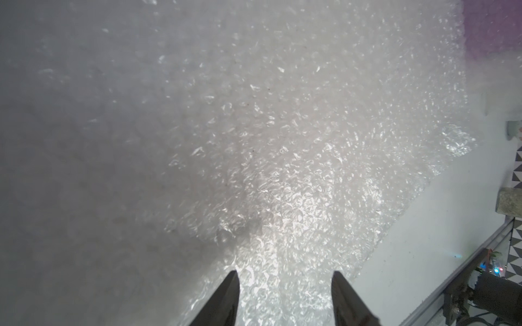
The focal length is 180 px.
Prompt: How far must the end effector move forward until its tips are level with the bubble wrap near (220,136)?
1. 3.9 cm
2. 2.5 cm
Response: 1

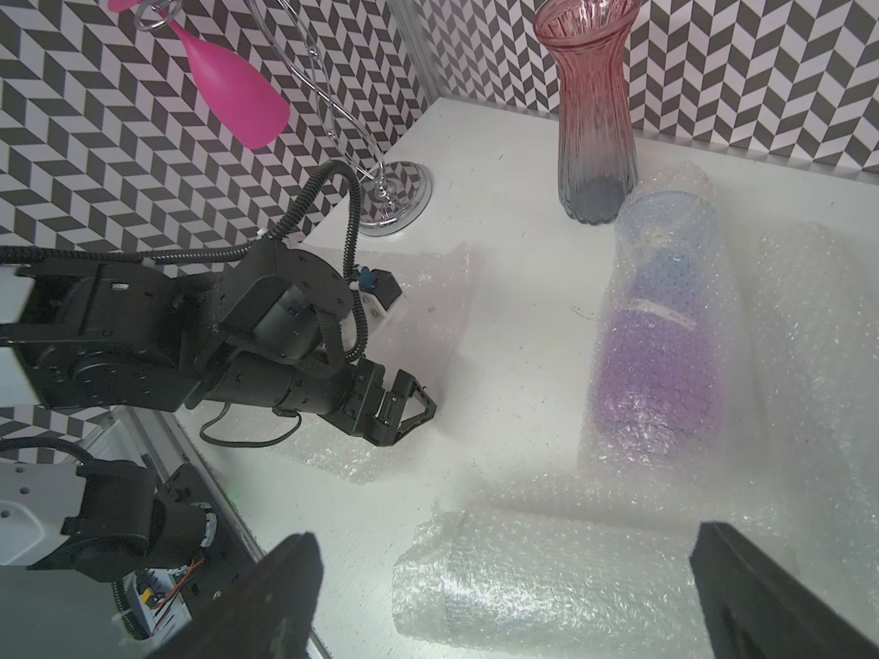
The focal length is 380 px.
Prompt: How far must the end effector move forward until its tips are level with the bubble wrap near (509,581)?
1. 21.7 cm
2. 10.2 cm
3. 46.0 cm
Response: 2

